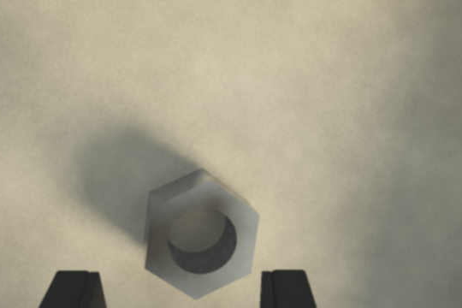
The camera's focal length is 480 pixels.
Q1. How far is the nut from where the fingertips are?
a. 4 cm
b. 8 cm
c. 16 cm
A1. a

